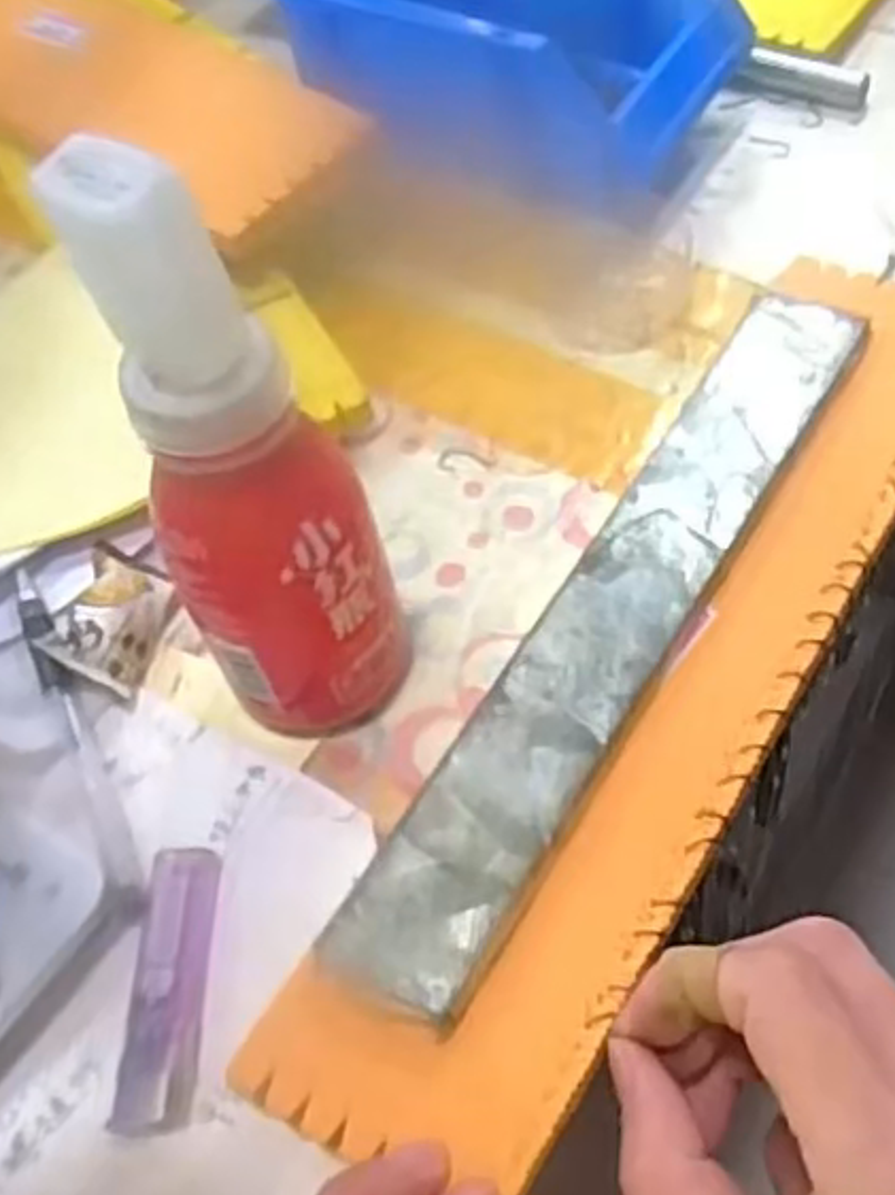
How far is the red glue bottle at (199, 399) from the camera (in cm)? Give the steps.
Endpoints: (131, 145), (335, 736)
True size ≈ 16.5 cm
Size in pixels = sqrt((335 - 131)^2 + (736 - 145)^2) = 625 px
Focal length ≈ 1270 px
Distance = focal length * true size / size in pixels = 1270 * 16.5 / 625 = 33.5 cm
